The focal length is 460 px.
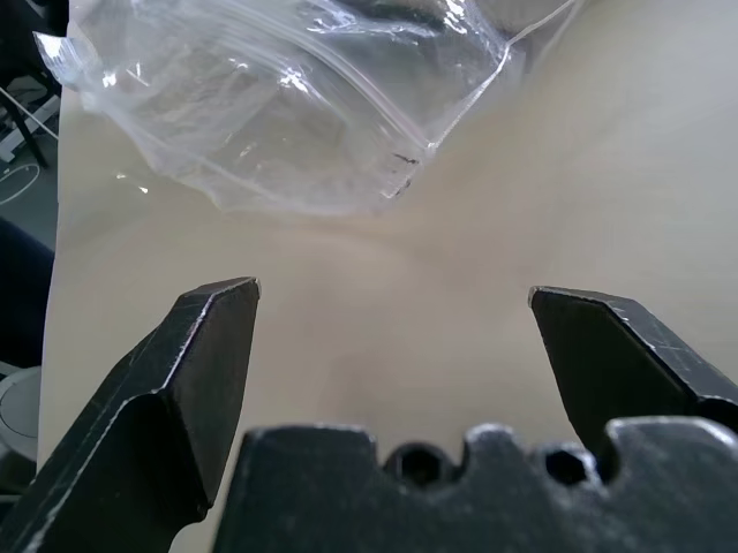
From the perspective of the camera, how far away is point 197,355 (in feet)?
0.216

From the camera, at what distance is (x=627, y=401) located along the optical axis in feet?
0.228

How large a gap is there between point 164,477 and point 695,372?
0.243ft

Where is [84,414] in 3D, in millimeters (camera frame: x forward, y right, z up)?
(57, -35, -18)

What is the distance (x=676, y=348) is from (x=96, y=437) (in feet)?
0.258

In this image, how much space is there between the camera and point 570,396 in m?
0.087

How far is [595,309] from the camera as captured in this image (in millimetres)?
77

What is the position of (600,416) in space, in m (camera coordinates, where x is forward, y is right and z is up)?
(0.076, 0.040, -0.024)

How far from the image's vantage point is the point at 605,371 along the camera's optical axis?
7.5 cm

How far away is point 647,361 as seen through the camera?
65mm

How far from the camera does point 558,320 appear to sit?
90mm

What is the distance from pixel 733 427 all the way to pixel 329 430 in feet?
0.165

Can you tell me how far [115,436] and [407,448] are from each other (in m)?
0.035

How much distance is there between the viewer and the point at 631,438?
0.053 meters

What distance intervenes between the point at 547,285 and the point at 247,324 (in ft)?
0.265

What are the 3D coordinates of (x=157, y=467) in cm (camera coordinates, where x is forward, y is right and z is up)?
(6.1, -2.8, -2.6)

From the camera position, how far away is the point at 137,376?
0.197 feet
